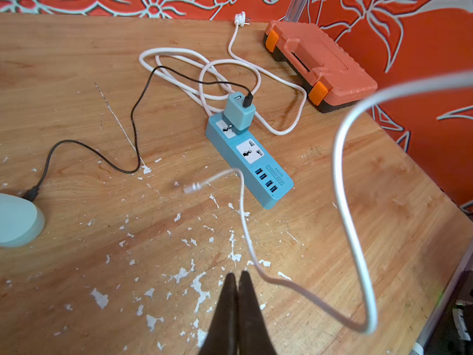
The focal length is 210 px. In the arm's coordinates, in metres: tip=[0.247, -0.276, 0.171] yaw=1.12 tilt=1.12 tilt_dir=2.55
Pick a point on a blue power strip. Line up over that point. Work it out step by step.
Blue power strip: pixel (256, 165)
Spot straight below the gripper: (193, 307)
Error right in the image ≈ 0.067 m
Error up in the image ≈ 0.161 m
Image right, in the arm's axes = (cos(yaw), sin(yaw)) = (cos(1.12), sin(1.12)) = (0.436, 0.900)
Image up, in the arm's axes = (-sin(yaw), cos(yaw)) = (-0.900, 0.436)
Move = error right × image right + error up × image up = 0.067 × (0.436, 0.900) + 0.161 × (-0.900, 0.436) = (-0.116, 0.130) m
Target = tip + move = (0.247, -0.276) + (-0.116, 0.130) = (0.131, -0.146) m
Length of the move = √((-0.116)² + 0.130²) = 0.174 m
Lined up before the move (within 0.02 m)? 0.174 ≥ 0.02, so no
